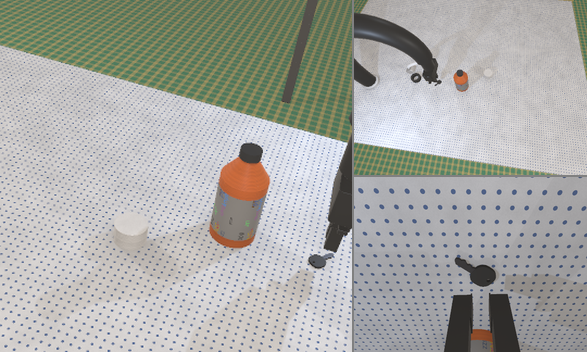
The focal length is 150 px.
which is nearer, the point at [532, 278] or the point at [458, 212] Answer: The point at [458, 212]
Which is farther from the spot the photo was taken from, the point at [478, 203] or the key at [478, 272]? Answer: The key at [478, 272]
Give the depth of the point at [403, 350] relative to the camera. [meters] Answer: 0.247 m
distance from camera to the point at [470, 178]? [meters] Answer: 0.103 m
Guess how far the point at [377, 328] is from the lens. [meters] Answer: 0.214 m
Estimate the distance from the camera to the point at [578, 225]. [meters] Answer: 0.117 m
